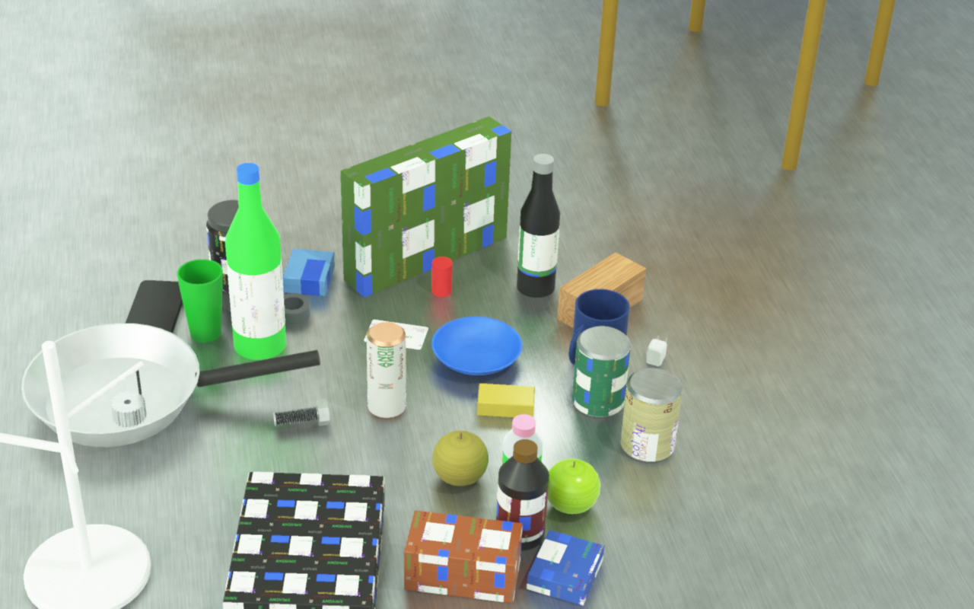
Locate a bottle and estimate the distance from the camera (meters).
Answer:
[524, 492], 1.899 meters

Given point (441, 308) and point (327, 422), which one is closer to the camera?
point (327, 422)

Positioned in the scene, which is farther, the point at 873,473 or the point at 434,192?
the point at 434,192

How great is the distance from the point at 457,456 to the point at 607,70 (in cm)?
106.9

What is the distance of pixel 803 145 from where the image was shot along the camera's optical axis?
2.790 m

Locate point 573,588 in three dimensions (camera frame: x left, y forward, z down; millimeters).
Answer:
(-104, 1876, 344)

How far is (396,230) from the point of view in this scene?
7.703 feet

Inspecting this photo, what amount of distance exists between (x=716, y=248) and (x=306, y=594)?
101.0 centimetres

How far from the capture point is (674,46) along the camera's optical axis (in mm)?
3082

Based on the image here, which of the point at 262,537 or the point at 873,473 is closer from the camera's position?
the point at 262,537

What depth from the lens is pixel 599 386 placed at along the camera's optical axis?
6.993 feet

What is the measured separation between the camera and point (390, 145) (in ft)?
8.996

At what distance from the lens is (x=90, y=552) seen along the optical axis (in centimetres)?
191.4

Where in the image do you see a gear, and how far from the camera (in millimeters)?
[128, 409], 1821 millimeters

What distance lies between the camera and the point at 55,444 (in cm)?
177.8

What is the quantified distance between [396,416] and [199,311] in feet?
1.093

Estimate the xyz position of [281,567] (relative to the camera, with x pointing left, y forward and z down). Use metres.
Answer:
(0.245, 1.846, 0.313)

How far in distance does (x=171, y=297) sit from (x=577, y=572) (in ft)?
2.678

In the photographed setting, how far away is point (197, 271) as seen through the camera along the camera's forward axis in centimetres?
226.1
